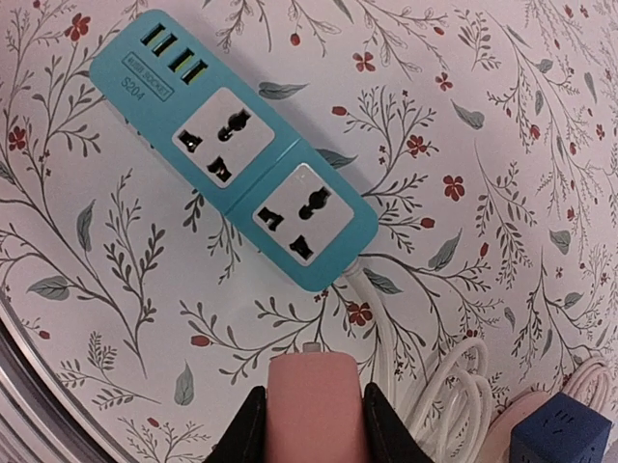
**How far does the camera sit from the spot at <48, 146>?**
14.4 centimeters

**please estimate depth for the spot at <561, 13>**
20.5 centimeters

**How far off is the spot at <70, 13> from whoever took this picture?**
13.7 centimeters

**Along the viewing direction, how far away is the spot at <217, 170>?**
13.6 centimeters

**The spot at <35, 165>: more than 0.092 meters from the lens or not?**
Yes

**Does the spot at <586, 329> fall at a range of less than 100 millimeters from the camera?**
No

